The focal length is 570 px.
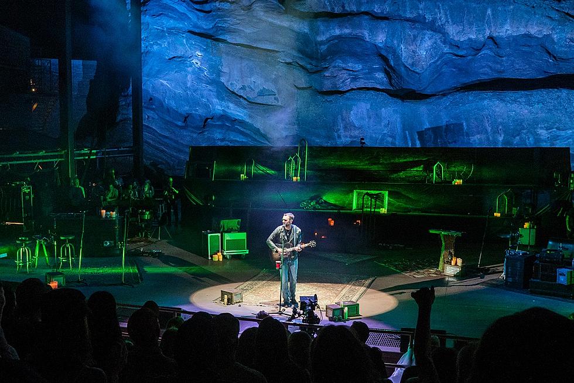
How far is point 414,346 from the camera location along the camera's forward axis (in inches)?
127

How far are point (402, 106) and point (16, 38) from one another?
16.5 m

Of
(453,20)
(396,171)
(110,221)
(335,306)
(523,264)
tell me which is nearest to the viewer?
(335,306)

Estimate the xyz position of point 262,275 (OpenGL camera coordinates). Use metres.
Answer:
(-0.60, -2.05, -13.88)

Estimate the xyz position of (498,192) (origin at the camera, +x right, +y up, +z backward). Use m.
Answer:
(6.55, -0.04, -17.72)

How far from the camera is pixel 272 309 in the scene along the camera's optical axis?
1082 cm

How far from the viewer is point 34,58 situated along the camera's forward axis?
24422mm

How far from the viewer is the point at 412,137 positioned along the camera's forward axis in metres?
24.9

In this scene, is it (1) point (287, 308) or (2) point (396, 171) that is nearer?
(1) point (287, 308)

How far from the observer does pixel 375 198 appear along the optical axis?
58.9 feet

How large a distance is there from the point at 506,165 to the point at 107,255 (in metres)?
12.5

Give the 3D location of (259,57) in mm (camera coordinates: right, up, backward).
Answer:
(-1266, 6237, -26578)

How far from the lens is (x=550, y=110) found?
22.9 m

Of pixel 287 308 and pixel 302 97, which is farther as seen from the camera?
pixel 302 97

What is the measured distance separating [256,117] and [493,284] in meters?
16.0

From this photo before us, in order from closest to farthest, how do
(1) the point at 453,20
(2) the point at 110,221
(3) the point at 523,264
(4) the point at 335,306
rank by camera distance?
(4) the point at 335,306
(3) the point at 523,264
(2) the point at 110,221
(1) the point at 453,20

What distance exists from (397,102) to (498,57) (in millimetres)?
4448

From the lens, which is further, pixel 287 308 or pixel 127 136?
pixel 127 136

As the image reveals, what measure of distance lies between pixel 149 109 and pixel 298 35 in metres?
7.74

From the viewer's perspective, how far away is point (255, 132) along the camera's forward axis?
1048 inches

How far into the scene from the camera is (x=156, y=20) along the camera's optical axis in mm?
26734

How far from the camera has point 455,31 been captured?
77.6ft

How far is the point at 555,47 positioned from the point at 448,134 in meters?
5.22
